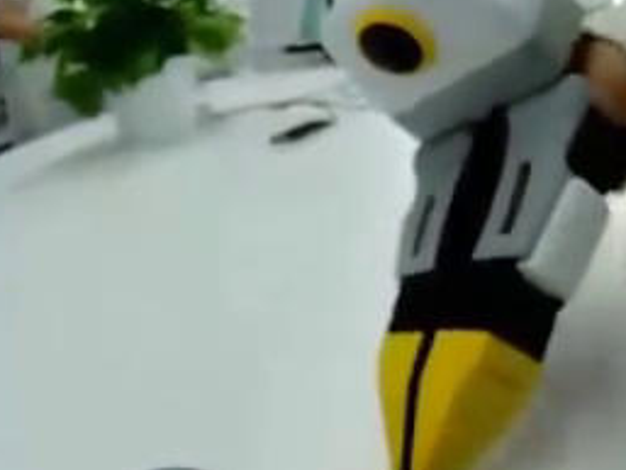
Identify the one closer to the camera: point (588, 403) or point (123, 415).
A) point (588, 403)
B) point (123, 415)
A
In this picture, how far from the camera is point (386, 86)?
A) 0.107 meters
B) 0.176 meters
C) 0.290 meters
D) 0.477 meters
B
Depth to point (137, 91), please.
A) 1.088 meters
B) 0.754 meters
B
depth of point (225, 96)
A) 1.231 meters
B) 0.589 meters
A
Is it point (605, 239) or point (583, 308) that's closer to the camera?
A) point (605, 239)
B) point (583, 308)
B
